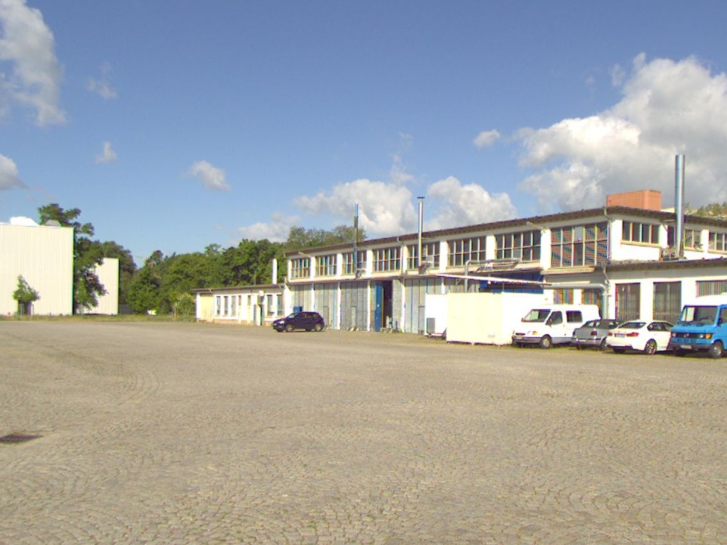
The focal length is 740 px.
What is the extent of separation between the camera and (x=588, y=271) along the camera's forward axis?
141ft

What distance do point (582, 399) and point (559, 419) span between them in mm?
3003

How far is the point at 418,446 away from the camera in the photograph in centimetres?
861

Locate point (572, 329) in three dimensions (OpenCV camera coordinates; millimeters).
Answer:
(9747, 2585, 34934)

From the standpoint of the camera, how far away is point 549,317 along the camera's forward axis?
121ft

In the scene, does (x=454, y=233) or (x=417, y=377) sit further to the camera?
(x=454, y=233)

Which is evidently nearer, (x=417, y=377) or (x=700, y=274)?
(x=417, y=377)

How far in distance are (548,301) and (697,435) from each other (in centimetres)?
2685

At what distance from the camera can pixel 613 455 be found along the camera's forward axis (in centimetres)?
853

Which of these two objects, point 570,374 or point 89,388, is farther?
point 570,374

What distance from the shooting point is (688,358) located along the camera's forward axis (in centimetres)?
2627

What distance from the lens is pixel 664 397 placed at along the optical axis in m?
14.9

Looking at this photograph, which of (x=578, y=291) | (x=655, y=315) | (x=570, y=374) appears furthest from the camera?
(x=578, y=291)

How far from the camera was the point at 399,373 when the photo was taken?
1836 cm

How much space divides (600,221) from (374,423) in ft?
116

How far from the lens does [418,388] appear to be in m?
14.7

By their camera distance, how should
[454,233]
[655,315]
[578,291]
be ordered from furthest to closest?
[454,233], [578,291], [655,315]

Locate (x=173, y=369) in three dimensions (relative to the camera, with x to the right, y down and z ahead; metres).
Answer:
(-5.00, 2.46, 19.39)

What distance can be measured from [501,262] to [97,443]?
42393 millimetres

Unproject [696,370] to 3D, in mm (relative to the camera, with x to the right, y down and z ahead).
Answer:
(9363, 2661, 21071)

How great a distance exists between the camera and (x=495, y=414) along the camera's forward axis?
11248mm

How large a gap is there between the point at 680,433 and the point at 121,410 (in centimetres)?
841

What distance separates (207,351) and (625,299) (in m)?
23.7
